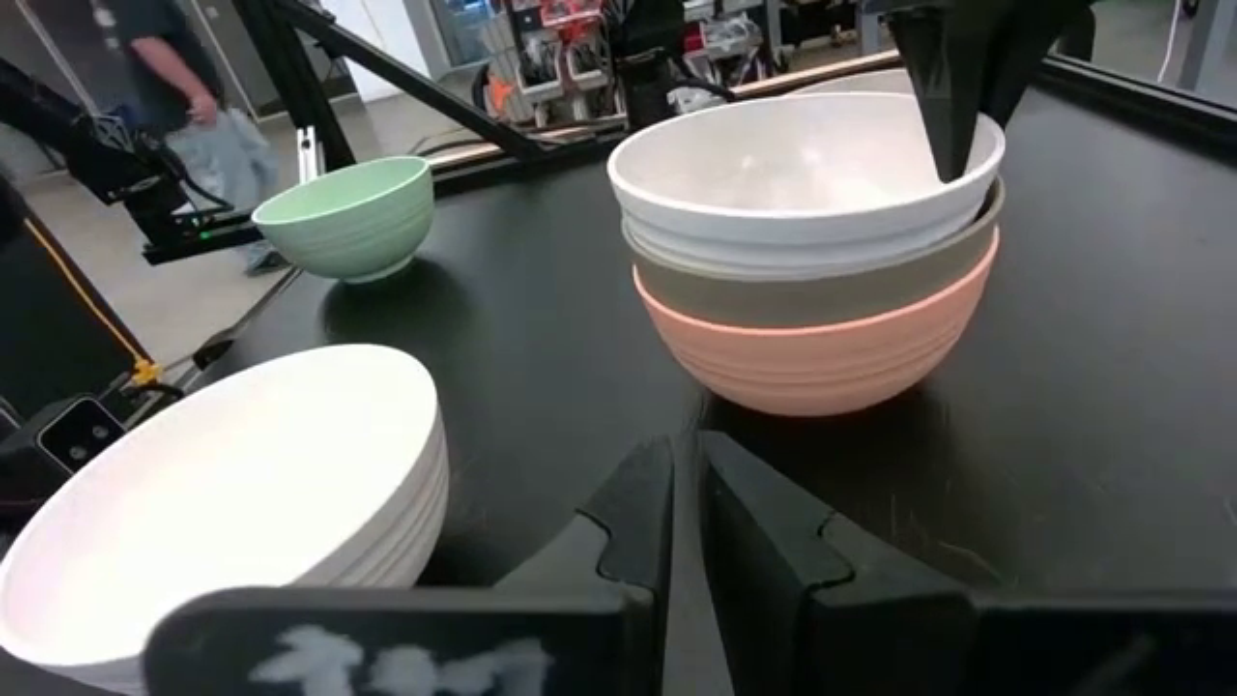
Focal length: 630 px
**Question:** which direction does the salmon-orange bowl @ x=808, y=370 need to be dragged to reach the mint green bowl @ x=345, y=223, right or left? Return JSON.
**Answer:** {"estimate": "left"}

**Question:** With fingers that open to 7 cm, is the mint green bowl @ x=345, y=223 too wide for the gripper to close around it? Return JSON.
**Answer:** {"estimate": true}

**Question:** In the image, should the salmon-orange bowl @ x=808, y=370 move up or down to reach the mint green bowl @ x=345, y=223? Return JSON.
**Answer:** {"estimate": "up"}

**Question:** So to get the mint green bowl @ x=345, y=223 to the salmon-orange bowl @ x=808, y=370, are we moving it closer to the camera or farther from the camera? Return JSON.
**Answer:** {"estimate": "closer"}

